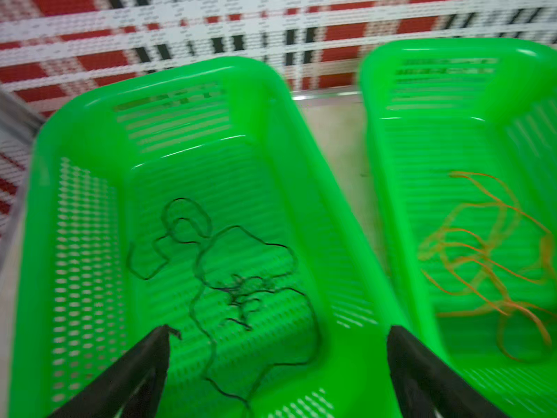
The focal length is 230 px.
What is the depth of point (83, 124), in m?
0.26
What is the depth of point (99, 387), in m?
0.07
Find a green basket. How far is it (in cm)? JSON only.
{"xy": [181, 155], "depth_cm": 33.7}
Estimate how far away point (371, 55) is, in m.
0.29
